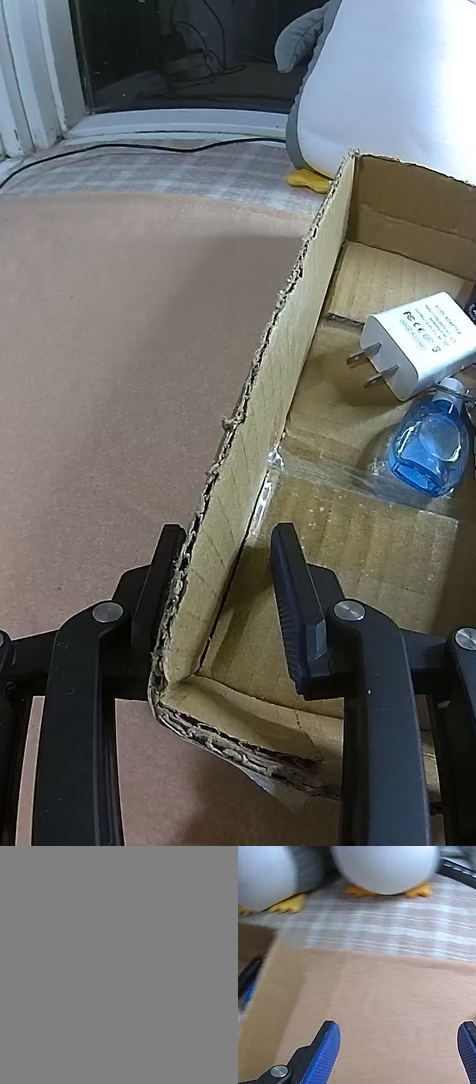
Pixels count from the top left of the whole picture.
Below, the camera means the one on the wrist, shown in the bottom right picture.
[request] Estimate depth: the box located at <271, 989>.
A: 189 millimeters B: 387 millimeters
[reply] A: 189 millimeters
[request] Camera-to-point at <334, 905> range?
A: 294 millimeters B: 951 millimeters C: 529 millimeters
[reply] A: 294 millimeters
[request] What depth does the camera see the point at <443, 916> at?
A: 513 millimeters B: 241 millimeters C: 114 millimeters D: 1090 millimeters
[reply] B: 241 millimeters
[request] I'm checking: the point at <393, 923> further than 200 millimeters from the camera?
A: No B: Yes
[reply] B: Yes
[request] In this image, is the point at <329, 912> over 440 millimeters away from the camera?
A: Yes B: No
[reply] B: No
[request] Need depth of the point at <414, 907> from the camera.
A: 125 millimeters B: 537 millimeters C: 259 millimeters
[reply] C: 259 millimeters
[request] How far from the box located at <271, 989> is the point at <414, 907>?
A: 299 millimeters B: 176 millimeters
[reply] B: 176 millimeters
